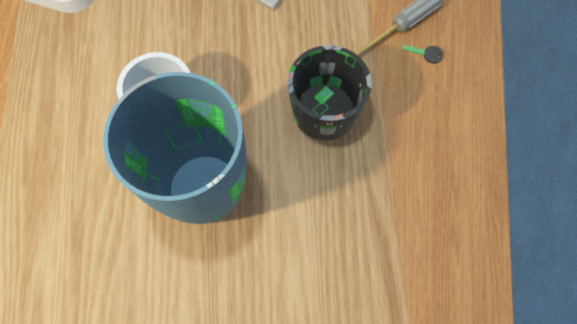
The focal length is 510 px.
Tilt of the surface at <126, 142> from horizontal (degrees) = 88
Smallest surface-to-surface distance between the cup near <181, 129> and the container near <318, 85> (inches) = 2
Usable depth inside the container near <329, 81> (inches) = 2
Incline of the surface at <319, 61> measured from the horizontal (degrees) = 85
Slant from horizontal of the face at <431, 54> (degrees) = 1
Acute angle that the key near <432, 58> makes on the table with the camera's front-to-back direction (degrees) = 63
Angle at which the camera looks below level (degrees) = 71
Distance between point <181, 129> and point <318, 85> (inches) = 6
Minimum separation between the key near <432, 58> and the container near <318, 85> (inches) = 3
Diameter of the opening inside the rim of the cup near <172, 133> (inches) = 3
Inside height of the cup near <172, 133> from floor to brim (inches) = 5
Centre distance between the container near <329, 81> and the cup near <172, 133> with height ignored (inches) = 5
